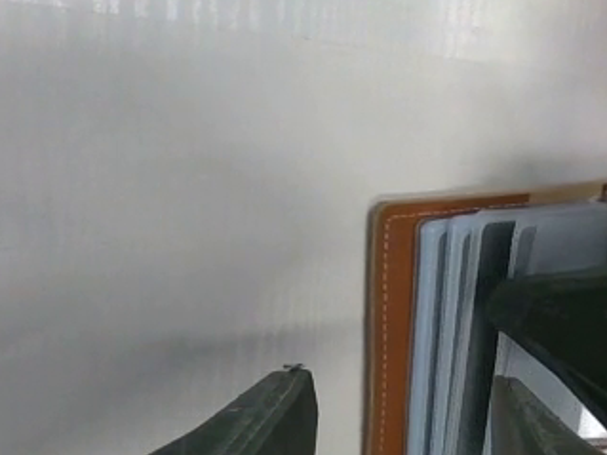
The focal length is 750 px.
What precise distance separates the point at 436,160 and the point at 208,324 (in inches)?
3.11

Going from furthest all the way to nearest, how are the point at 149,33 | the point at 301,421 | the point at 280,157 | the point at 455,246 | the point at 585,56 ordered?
the point at 585,56 > the point at 455,246 > the point at 280,157 > the point at 149,33 > the point at 301,421

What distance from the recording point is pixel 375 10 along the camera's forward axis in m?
0.195

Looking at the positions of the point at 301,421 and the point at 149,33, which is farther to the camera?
the point at 149,33

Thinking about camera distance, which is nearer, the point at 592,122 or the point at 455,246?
the point at 455,246

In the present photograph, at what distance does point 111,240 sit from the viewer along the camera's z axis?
17.3 centimetres

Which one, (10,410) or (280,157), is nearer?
(10,410)

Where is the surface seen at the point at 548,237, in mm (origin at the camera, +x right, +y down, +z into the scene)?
(78, 2, 230)

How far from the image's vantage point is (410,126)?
0.680 feet

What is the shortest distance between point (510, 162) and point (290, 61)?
8.2cm

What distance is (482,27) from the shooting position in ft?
0.699

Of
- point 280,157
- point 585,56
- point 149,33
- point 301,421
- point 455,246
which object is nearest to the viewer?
point 301,421

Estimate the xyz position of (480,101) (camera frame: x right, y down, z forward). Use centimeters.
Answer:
(5.2, -3.7, 21.8)

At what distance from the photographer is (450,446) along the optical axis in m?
0.234

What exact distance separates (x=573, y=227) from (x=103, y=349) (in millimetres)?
147

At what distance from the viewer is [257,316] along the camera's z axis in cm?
19.5

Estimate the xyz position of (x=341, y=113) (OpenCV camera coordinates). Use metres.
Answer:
(0.010, -0.029, 0.195)

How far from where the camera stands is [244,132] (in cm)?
18.3

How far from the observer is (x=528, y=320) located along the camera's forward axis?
201 mm

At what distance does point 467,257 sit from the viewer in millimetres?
218

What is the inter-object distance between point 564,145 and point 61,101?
0.154 meters

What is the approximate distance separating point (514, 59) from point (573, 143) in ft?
0.130
